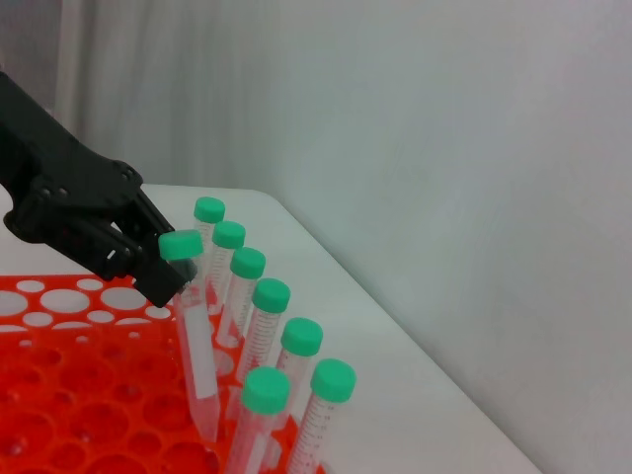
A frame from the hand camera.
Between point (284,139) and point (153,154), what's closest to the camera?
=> point (284,139)
